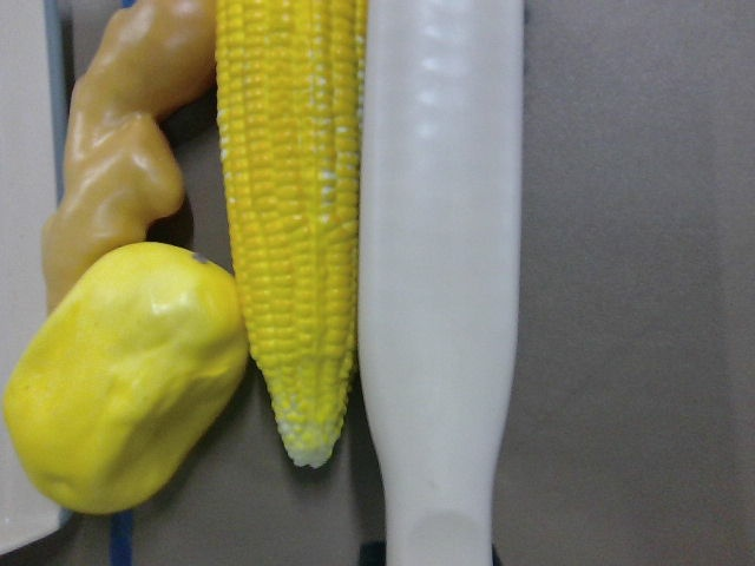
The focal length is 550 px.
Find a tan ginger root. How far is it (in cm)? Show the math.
Location: (153, 64)
Edge pixels: (67, 139), (178, 167)
Size in pixels = √((178 - 67)² + (167 - 139)²) = 114 px
Actual size ≈ 3.8 cm
Distance = focal length · actual size / size in pixels = 550 · 3.8 / 114 = 18.3 cm
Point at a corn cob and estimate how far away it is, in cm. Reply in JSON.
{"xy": [289, 56], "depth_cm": 15.1}
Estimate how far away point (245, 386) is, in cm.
20.3
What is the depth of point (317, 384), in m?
0.160
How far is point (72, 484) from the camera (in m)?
0.161
